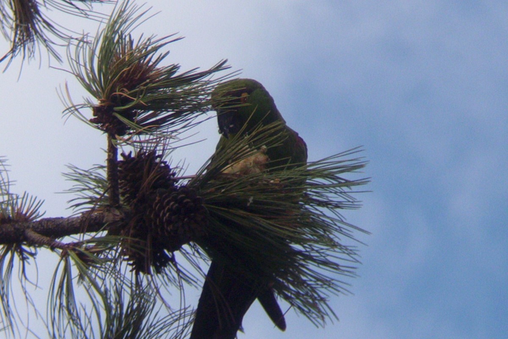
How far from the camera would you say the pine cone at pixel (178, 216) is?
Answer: The pine cone at pixel (178, 216) sits about 86.5 centimetres away.
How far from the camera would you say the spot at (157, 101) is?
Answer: The spot at (157, 101) sits about 92.6 centimetres away.
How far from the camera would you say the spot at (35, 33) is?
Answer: The spot at (35, 33) sits about 101.2 centimetres away.
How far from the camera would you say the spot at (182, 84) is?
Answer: The spot at (182, 84) sits about 94.0 centimetres away.
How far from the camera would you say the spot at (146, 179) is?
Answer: The spot at (146, 179) sits about 90.6 centimetres away.
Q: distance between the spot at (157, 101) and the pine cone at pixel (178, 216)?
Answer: Roughly 13.6 centimetres.
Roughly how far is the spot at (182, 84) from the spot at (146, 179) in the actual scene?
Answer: It comes to 11.2 centimetres.
